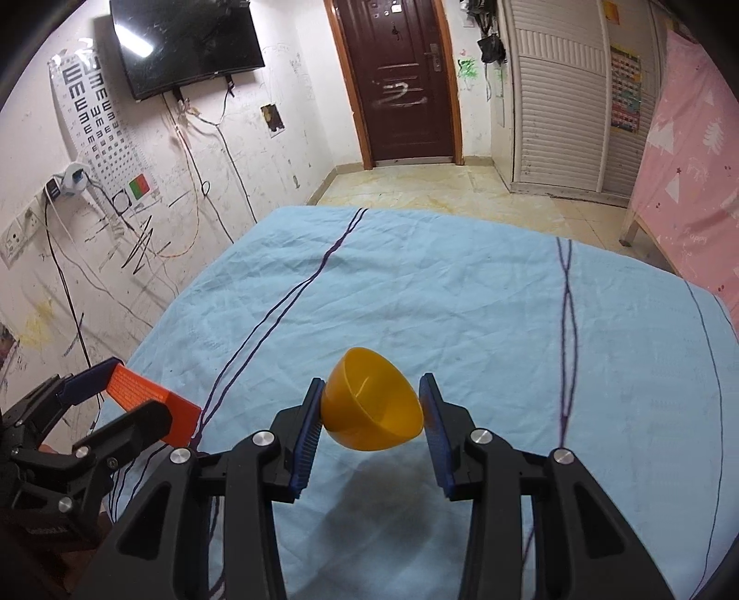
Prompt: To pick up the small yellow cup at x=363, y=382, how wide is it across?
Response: Roughly 1.4 inches.

